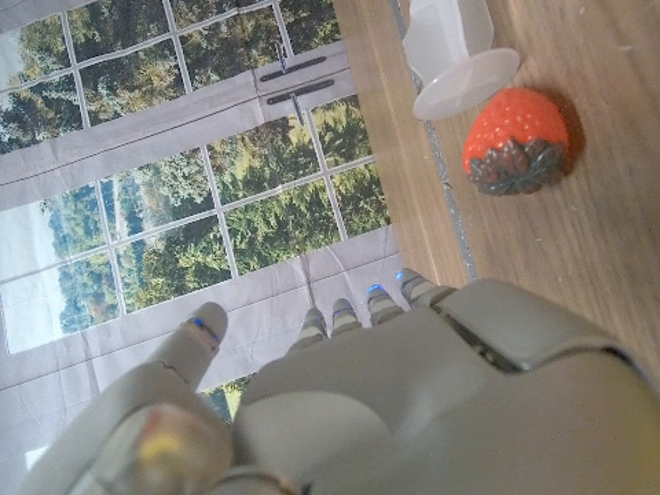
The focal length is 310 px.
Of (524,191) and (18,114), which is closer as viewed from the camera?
(524,191)

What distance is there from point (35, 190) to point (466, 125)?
0.712 meters

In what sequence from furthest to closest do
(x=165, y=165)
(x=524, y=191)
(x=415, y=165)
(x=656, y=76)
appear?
(x=165, y=165)
(x=415, y=165)
(x=524, y=191)
(x=656, y=76)

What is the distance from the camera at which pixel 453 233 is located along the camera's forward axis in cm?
28.4

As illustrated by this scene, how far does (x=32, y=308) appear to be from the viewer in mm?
527

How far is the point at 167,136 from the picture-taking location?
1.860 ft

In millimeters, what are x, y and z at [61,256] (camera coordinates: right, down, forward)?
(-466, 15, 540)

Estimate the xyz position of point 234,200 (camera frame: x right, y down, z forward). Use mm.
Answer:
(-169, -77, 548)

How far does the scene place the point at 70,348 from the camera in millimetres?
515

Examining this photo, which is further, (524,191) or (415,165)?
(415,165)

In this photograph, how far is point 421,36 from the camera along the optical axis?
163mm

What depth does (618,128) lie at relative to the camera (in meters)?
0.113

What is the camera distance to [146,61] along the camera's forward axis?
590mm

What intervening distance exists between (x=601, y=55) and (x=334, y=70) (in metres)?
0.520

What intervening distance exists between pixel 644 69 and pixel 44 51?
34.16 inches

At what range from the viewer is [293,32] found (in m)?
0.582

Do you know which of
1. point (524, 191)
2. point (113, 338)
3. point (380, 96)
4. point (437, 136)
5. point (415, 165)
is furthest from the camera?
point (113, 338)

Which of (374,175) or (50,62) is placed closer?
(374,175)

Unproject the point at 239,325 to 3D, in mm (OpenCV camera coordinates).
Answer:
(-151, 120, 516)

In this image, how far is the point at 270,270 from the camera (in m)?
0.528

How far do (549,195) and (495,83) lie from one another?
0.193 ft

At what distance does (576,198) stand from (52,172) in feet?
2.468

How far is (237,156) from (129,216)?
21.1 centimetres
